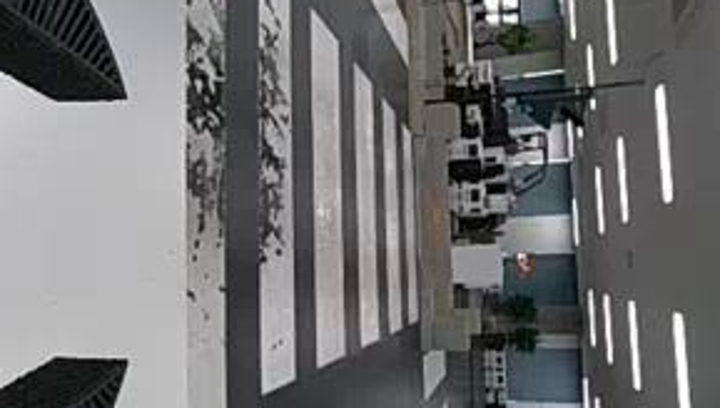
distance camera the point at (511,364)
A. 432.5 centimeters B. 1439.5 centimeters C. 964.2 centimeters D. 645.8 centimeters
B
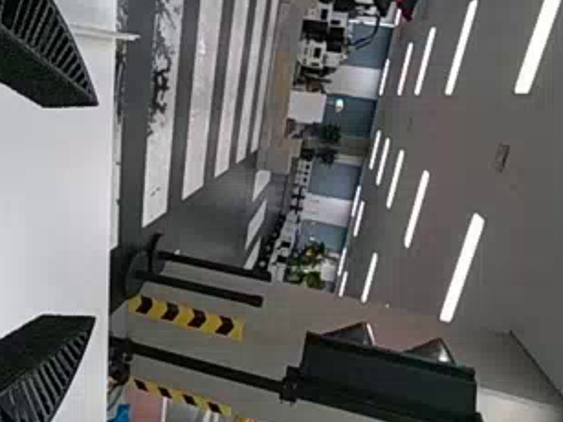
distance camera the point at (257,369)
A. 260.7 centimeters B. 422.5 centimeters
A
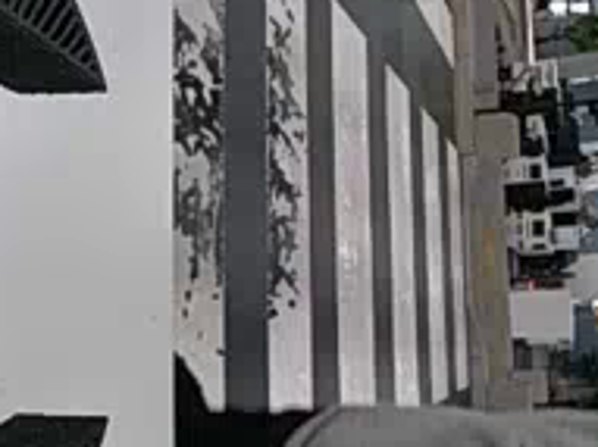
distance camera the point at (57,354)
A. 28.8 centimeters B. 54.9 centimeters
B
